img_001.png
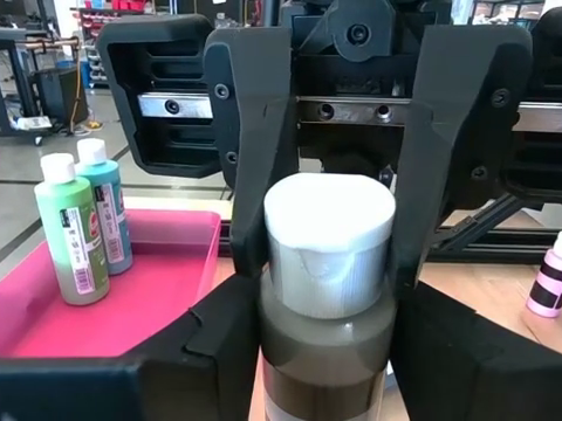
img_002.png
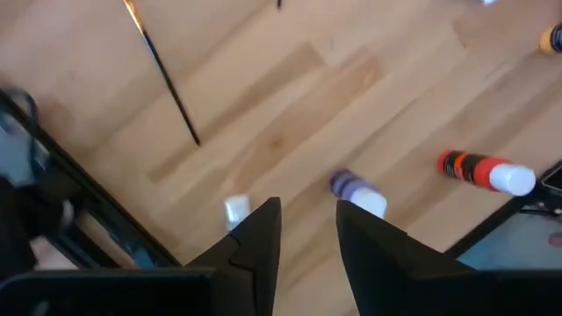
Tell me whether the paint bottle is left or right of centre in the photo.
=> right
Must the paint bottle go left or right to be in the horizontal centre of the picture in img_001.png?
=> right
